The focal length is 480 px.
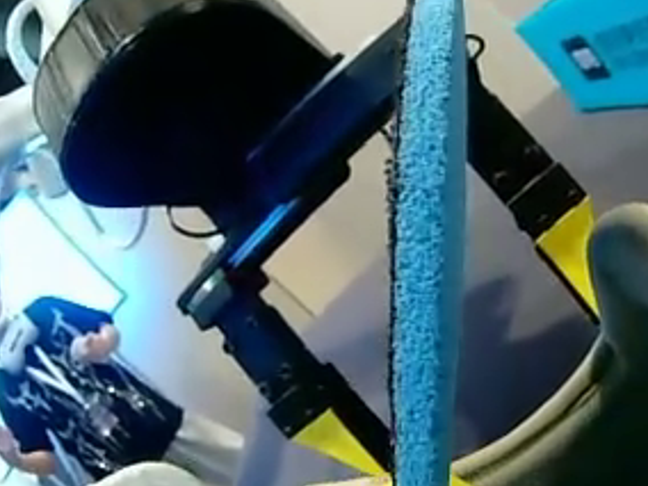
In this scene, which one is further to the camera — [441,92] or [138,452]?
[138,452]

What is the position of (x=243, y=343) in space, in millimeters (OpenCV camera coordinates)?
(-29, 35, 167)

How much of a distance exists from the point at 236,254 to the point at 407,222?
0.374 feet

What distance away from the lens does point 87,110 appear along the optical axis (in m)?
0.092

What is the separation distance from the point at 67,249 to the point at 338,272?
113.6cm

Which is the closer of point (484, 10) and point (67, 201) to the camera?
point (484, 10)

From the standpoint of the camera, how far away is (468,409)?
0.284 m

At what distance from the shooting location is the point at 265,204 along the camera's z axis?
0.522 ft

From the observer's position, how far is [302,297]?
6.374 feet

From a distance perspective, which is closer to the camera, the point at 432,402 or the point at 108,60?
the point at 432,402

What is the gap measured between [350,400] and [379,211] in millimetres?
1573

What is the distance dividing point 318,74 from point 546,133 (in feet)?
1.755

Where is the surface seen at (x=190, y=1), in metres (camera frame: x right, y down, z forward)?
(-0.031, -0.051, 0.091)

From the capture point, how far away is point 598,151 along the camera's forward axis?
0.410 metres

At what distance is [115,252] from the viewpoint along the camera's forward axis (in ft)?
6.006

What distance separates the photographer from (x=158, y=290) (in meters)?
1.863

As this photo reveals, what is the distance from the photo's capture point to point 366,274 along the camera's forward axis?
2.534 ft
